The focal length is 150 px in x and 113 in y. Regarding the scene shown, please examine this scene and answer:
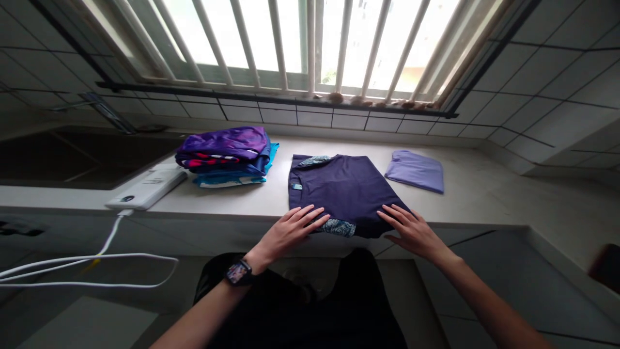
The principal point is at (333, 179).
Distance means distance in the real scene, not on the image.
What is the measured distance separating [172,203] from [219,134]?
0.857 ft

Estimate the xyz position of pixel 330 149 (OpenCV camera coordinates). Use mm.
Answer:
(-13, -178, 691)

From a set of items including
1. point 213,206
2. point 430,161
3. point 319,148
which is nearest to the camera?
point 213,206

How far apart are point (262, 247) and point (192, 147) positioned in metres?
0.356

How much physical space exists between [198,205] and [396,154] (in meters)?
0.653

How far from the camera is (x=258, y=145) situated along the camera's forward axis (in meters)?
0.410

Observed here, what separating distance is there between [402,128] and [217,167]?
71.6cm

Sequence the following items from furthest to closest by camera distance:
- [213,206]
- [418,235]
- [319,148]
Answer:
[319,148] > [213,206] > [418,235]

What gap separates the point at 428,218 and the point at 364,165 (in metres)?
0.276

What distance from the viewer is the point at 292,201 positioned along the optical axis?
384 millimetres

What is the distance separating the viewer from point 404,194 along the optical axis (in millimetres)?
450

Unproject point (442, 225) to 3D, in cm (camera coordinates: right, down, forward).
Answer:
(29.1, 16.4, 40.7)

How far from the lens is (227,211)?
0.358 metres

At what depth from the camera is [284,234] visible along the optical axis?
309 mm

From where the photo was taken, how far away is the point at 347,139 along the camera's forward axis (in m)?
0.778

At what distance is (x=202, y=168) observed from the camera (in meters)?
0.366

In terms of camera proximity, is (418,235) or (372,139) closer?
(418,235)

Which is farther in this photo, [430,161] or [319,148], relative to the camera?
[319,148]

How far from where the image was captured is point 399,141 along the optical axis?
76.2 centimetres

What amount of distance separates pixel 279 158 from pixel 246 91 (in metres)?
0.338

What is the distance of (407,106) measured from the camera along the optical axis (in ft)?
1.947

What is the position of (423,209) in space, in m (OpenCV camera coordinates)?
(0.250, 0.110, 0.423)

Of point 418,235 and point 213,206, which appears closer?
point 418,235
